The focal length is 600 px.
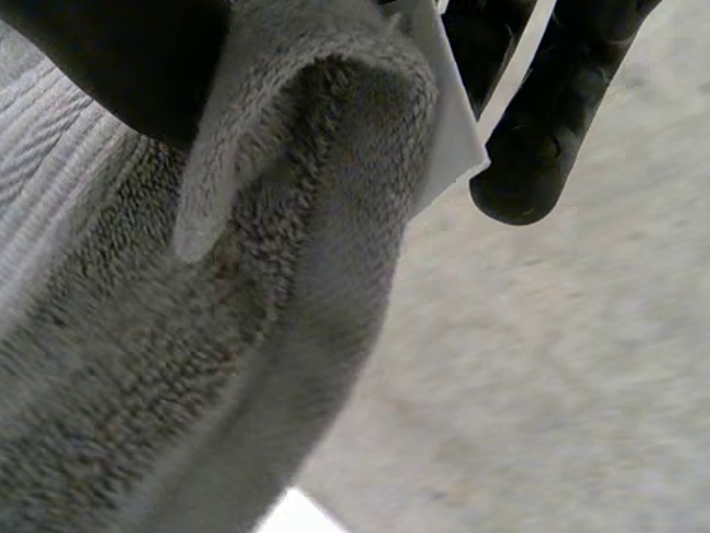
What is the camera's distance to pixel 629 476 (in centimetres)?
60.7

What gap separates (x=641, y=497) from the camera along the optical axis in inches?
23.83

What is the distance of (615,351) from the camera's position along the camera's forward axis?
1.966ft

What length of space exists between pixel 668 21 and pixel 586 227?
0.207 m

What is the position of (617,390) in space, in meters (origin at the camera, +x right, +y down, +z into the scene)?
(0.257, 0.121, 0.602)

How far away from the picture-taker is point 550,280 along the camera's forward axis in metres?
0.611

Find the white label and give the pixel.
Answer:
[450,97]

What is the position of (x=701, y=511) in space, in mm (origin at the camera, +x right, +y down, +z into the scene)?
(328, 231, 591)

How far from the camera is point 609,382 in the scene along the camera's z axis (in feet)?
1.981

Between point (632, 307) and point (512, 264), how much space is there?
11.8cm

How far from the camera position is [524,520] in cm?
64.0

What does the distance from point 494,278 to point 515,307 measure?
0.118 ft

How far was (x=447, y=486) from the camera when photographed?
66.1 cm

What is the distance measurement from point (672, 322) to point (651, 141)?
174 millimetres

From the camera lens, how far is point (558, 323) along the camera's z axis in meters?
0.613
